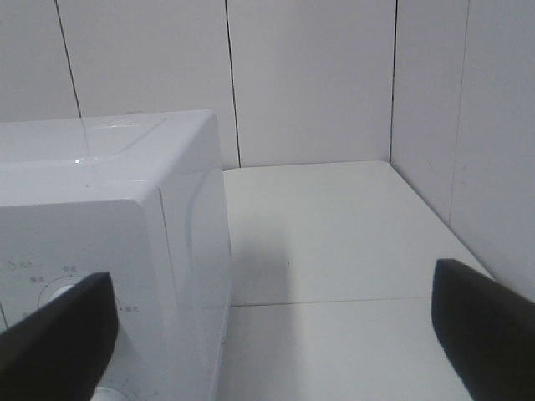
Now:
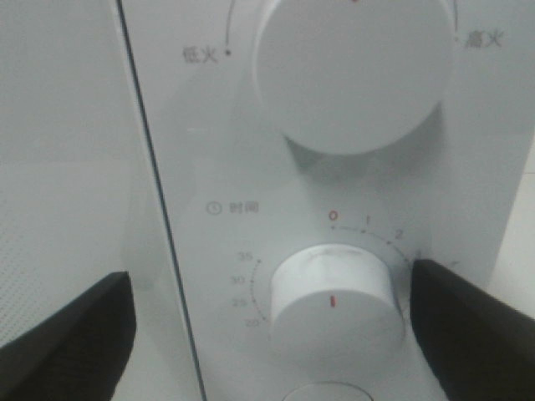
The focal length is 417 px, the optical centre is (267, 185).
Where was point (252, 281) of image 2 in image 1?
out of view
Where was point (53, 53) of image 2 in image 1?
out of view
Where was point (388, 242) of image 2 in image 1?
[123, 385]
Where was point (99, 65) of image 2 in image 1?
out of view
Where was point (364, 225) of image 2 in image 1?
[110, 378]
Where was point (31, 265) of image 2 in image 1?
out of view
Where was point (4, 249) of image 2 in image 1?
out of view
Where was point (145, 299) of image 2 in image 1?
out of view
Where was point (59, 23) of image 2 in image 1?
out of view
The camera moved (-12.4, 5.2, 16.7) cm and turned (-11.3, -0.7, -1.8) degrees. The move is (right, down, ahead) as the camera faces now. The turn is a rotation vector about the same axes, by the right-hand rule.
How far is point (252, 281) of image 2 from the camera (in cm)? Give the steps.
Same point in image 1: out of view, so can't triangulate
Depth by eye: about 12.7 cm
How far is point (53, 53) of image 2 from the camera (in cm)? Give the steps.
Same point in image 1: out of view, so can't triangulate
Depth by eye: about 9.5 cm
